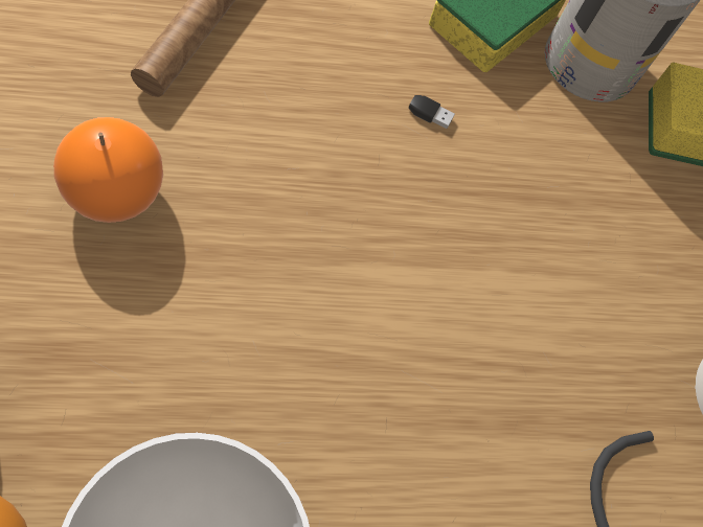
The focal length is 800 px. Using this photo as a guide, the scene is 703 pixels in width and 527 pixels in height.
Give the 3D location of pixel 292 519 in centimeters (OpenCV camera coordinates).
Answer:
(-3.0, 13.1, 40.8)

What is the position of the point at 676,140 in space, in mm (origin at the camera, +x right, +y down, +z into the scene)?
(229, -87, 561)

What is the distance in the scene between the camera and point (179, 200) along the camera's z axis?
0.510m

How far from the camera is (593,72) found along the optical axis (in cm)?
56.4

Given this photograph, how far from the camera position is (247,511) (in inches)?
16.87

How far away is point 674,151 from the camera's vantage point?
572 millimetres

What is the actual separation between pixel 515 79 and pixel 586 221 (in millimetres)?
122

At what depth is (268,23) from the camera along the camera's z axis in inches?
22.82

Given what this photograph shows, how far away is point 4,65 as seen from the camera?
53.2 cm

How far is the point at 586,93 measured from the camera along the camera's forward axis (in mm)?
583

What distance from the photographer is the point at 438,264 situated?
51.9 centimetres

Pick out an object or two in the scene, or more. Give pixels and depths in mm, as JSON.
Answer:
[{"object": "plug", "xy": [430, 111], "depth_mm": 558}]

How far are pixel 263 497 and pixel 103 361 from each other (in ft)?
0.407
